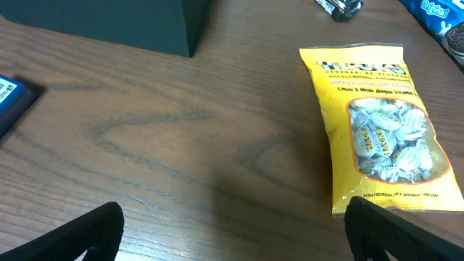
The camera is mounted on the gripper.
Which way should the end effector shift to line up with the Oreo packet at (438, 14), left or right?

right

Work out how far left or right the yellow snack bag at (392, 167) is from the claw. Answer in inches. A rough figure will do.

right: 5 inches

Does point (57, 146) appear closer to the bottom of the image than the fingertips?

no

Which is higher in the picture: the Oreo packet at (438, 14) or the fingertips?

the Oreo packet at (438, 14)

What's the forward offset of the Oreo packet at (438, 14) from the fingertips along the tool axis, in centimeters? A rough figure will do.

22 centimeters

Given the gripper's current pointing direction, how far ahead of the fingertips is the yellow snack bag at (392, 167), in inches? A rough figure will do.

3 inches

